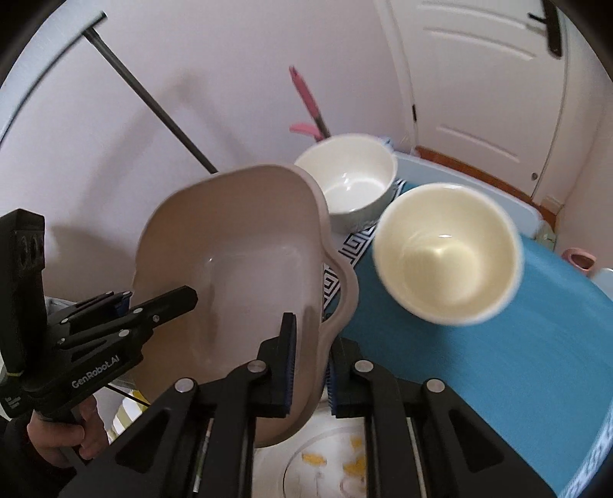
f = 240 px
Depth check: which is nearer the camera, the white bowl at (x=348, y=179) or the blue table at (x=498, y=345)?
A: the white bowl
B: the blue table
B
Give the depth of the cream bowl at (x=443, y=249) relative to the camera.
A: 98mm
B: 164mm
B
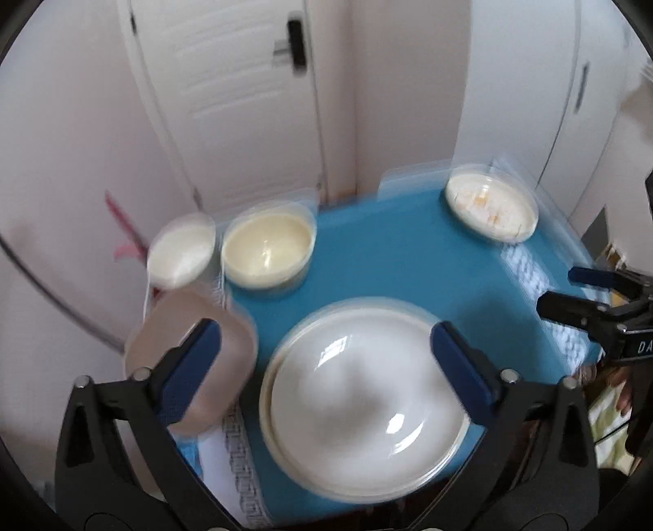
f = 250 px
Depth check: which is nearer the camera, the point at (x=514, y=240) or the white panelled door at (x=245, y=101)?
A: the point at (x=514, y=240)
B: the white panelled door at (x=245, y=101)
A
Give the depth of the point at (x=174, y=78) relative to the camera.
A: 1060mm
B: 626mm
B
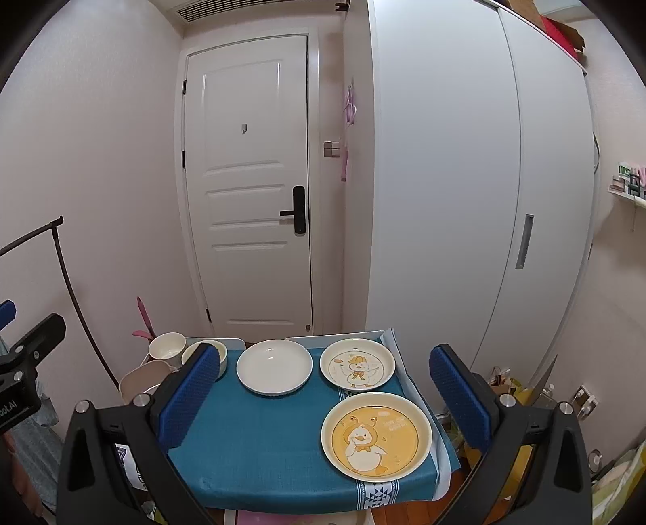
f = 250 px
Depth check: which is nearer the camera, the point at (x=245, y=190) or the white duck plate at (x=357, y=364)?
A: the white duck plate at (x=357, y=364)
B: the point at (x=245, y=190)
A
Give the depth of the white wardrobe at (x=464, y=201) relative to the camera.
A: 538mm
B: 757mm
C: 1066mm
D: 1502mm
A
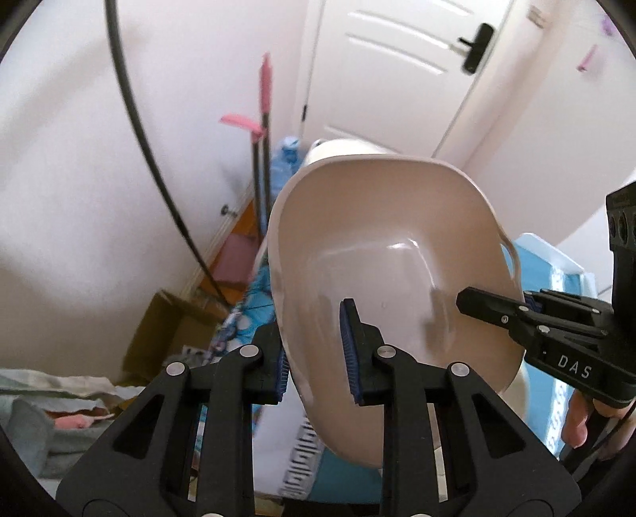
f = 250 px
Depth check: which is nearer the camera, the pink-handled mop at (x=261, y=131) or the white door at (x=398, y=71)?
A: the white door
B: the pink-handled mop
B
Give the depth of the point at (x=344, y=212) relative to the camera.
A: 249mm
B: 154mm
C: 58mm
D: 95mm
B
